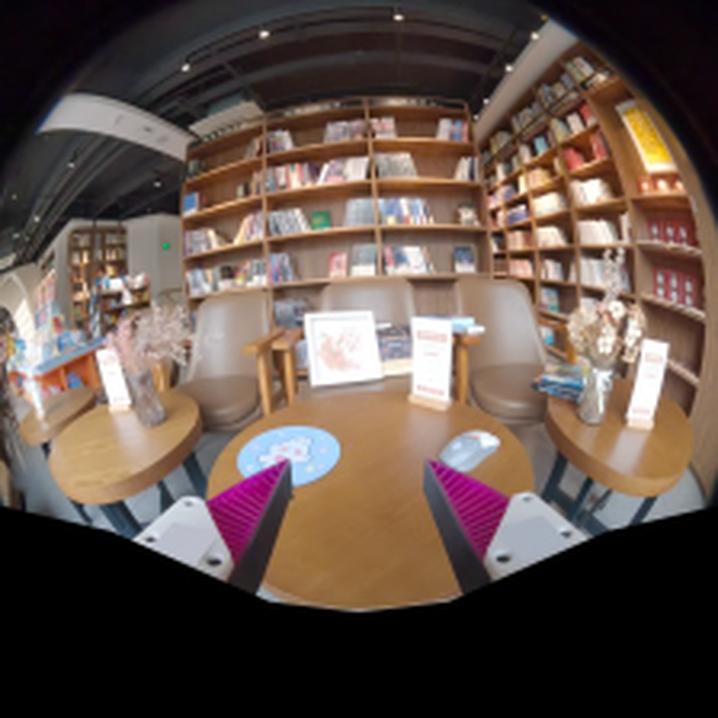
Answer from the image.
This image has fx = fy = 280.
Find a round wooden table and give the pixel. column 360, row 434
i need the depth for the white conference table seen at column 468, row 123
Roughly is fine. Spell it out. no white conference table visible
How far does the spot at pixel column 363, row 184 lie from the point of view of this shot? Roughly is fine. Spell it out. one hundred eighty centimetres
How big is the depth gap between the spot at pixel column 152, row 248 and the spot at pixel column 495, row 376? Roughly is fine. Spell it out. three hundred sixty-one centimetres
